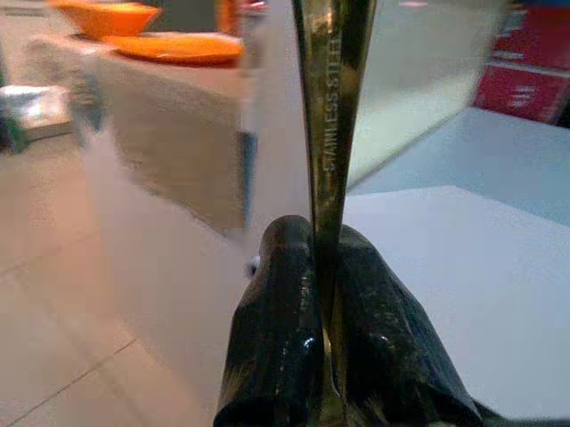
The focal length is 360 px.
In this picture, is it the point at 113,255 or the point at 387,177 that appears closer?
the point at 387,177

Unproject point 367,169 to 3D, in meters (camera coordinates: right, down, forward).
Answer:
(0.096, -0.046, 0.422)

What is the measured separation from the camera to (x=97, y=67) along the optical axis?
58.0 centimetres

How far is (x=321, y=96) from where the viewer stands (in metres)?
0.064

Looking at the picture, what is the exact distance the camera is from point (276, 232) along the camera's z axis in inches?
3.23

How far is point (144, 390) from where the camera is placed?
90.1 centimetres

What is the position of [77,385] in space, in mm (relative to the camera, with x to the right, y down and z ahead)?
(-519, 444, 900)

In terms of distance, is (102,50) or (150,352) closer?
(102,50)

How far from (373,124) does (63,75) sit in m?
0.612

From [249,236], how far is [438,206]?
0.753ft

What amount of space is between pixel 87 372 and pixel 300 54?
43.53 inches

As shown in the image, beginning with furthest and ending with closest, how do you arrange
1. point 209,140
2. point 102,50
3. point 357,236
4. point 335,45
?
1. point 102,50
2. point 209,140
3. point 357,236
4. point 335,45

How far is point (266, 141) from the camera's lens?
1.245 feet

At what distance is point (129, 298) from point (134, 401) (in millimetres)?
256

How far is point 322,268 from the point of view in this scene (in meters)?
0.077

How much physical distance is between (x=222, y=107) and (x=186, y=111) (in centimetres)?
7.5

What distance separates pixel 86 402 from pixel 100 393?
3.1cm

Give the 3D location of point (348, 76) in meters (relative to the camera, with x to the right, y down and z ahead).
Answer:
(0.011, -0.023, 0.062)

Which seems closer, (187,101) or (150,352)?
(187,101)

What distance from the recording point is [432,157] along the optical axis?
1.688 ft

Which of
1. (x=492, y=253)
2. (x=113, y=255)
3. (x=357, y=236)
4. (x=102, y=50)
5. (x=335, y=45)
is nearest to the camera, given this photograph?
(x=335, y=45)

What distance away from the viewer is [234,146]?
40.8 cm

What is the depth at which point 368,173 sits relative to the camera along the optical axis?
43.2 centimetres
